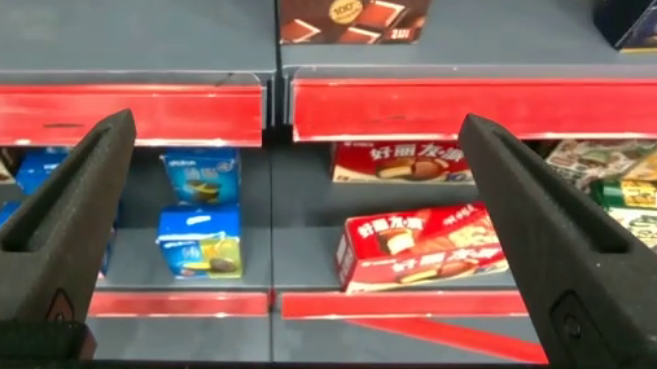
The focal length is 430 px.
Wider than 4.6 centimetres? I mean the cookie box located at (198, 231).
=> Yes
Give me the direct distance from the cookie box located at (198, 231) to the red wafer box located at (432, 244). Use centimetres. A rough figure will do. Spell it out.
=> Thirty centimetres
